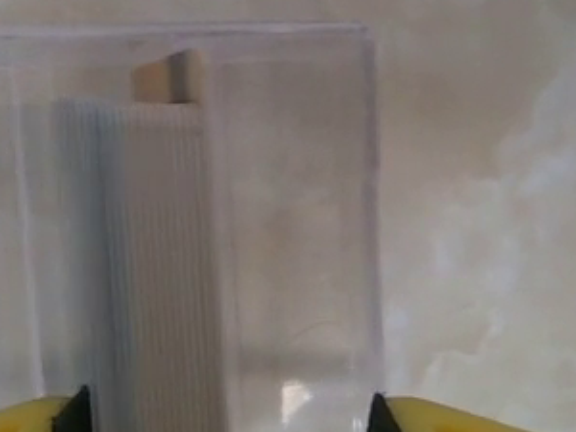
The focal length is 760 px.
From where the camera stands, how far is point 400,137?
0.175 m

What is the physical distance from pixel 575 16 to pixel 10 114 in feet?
0.446

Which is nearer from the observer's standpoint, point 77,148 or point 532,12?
point 77,148

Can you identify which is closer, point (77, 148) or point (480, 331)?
point (77, 148)

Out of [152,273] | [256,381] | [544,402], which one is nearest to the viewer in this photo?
[152,273]

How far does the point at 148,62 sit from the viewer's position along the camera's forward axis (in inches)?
6.00

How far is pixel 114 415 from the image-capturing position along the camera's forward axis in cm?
9.3

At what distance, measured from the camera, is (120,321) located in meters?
0.092

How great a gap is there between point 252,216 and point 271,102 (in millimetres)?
25

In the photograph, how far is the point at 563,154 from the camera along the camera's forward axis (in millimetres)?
192

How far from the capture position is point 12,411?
0.276 feet

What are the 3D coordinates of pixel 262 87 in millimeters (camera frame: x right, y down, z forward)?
(-6, -28, 162)

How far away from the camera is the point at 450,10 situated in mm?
176

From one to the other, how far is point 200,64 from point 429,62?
0.179 ft

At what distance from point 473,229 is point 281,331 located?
0.053 m

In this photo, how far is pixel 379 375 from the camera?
18.1cm

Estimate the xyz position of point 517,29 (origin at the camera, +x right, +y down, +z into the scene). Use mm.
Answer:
(55, -45, 183)

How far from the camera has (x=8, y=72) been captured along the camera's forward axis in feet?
0.469

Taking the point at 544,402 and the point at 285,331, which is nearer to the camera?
the point at 285,331

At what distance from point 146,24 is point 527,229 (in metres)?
0.105

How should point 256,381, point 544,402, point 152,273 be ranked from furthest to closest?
point 544,402
point 256,381
point 152,273

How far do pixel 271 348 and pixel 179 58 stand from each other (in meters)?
0.067

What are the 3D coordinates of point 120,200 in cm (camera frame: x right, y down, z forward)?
(-2.0, -0.2, 9.0)
